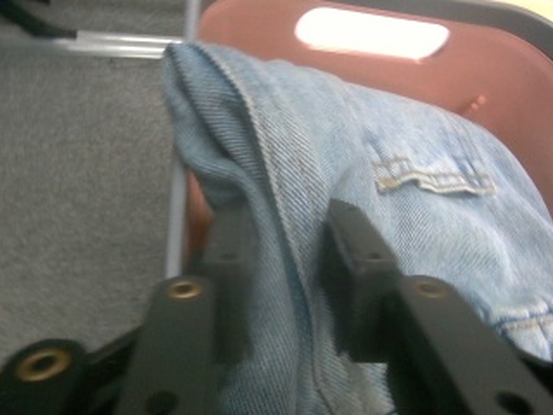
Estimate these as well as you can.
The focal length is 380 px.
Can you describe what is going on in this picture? A black gripper is positioned around a folded piece of light blue denim clothing. The denim is in or over a reddish-brown plastic container with an oval opening in its side. A grey, carpet-like surface and a metal bar are visible on the left.
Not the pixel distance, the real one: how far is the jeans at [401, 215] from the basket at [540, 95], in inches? About 5 inches
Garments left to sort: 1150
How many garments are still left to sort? There are 1150 garments left to sort.
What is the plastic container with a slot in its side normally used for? Holding and carrying things
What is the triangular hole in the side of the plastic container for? The hole is a rounded oval slot rather than a triangle, and it looks like a handle.
